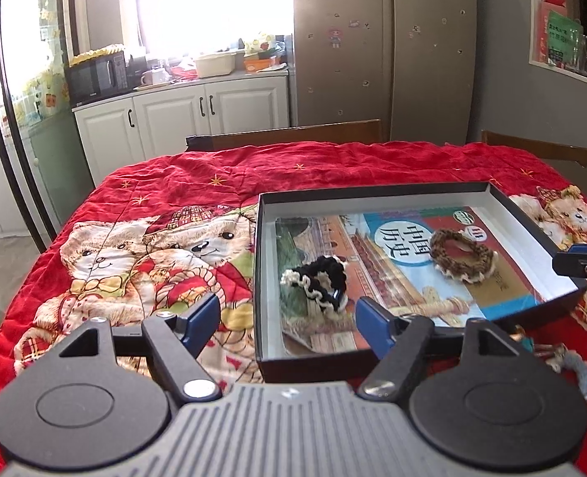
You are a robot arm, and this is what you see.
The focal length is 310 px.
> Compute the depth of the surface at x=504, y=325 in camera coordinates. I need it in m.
0.190 meters
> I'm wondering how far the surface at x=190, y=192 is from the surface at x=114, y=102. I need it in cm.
157.2 centimeters
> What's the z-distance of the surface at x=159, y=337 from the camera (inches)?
3.3 inches
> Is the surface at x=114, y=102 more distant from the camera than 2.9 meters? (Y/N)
N
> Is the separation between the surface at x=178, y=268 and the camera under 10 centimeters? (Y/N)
N
